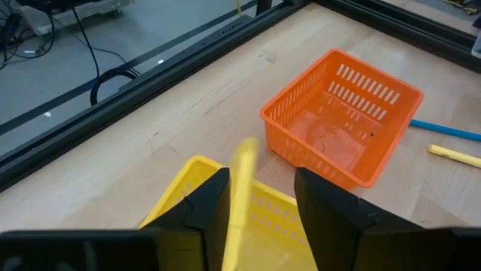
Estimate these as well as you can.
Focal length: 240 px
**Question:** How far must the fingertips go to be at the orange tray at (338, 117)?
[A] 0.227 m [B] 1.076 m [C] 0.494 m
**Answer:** [A] 0.227 m

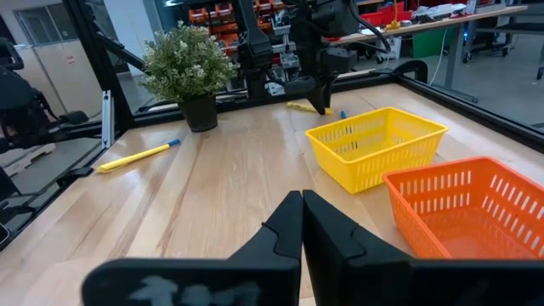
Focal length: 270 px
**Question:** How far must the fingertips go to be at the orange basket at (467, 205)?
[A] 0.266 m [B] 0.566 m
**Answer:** [A] 0.266 m

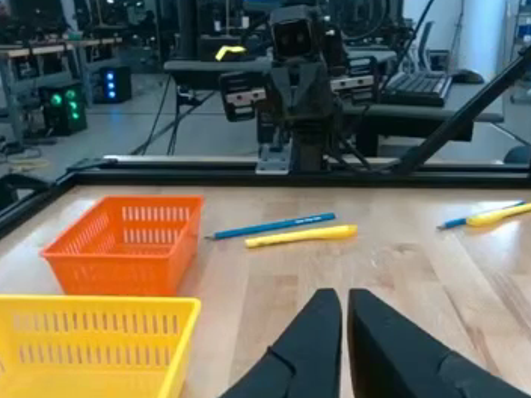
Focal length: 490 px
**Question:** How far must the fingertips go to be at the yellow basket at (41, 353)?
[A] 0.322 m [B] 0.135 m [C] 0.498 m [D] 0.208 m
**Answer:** [A] 0.322 m

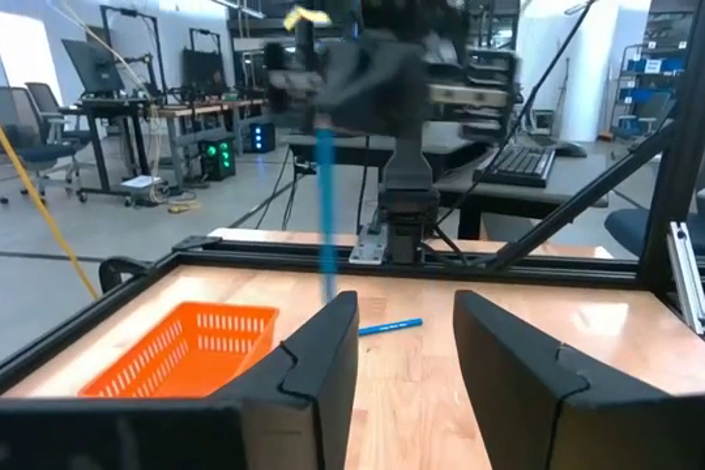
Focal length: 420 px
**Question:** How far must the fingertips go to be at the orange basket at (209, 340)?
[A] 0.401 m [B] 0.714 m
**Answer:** [A] 0.401 m

